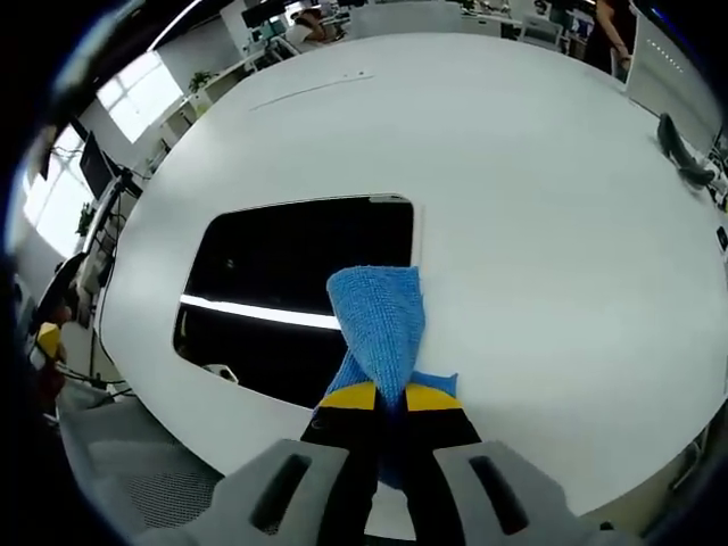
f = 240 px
Operator: What's the depth of the surface at column 547, row 427 in this frame?
Robot: around 9.7 centimeters
Operator: Tell me how far into the scene the blue cloth near column 381, row 319 sits, measured from the camera.
Robot: around 10.5 centimeters
Operator: Tell me how much more distant the surface at column 211, row 134 is than the surface at column 496, row 87.
Robot: around 12.4 centimeters
Operator: Camera-to-surface at column 374, row 349 range?
Robot: around 9.9 centimeters
Operator: Which object, the surface at column 440, row 309 or the surface at column 297, row 159, has more distance to the camera?
Robot: the surface at column 297, row 159
Operator: Please report the distance between the lens and the surface at column 245, row 207.
Robot: around 21.3 centimeters
